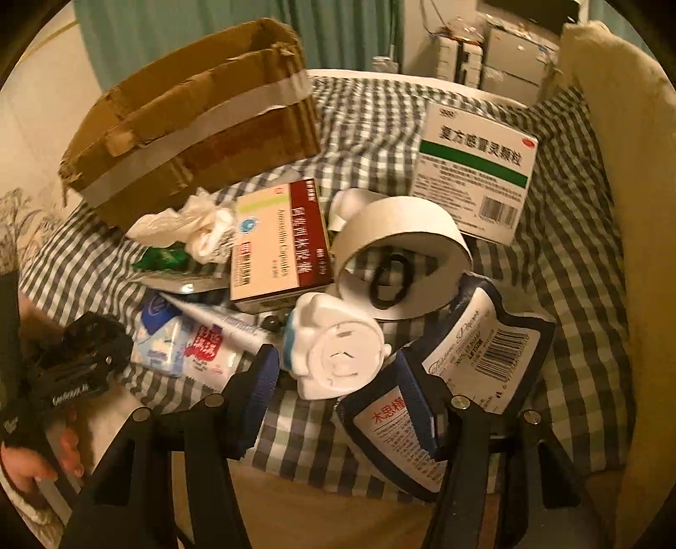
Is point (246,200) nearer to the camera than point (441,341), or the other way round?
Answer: point (441,341)
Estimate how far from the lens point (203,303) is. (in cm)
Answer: approximately 18.4 cm
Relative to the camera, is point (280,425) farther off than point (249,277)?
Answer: no
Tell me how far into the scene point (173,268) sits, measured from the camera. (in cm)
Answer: approximately 20.6 cm
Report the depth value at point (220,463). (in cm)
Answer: approximately 4.9 cm
